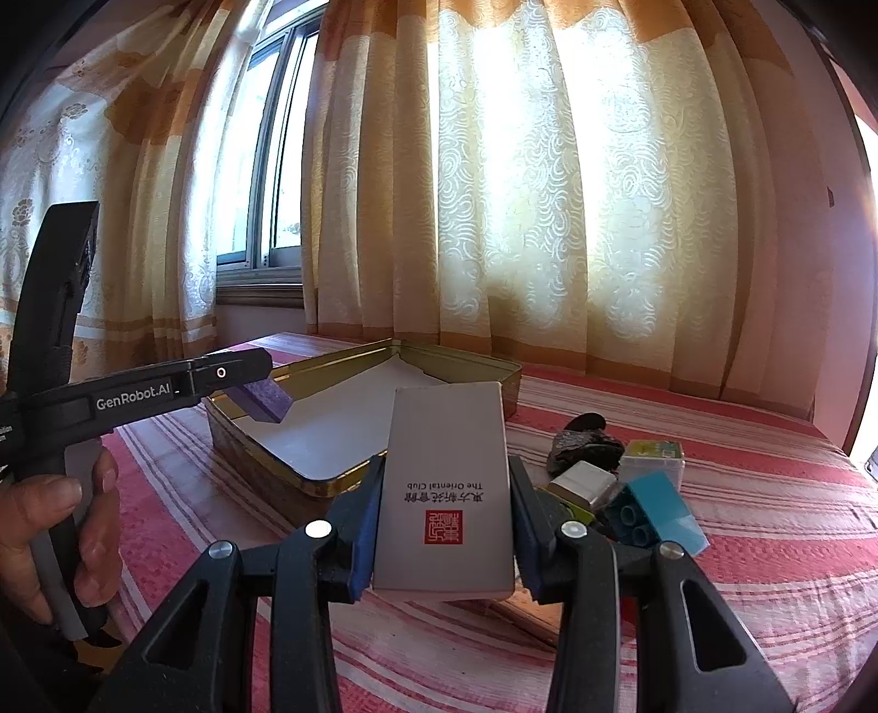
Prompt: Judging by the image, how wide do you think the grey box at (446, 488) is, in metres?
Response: 0.039 metres

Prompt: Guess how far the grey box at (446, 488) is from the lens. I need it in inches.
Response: 3.9 inches

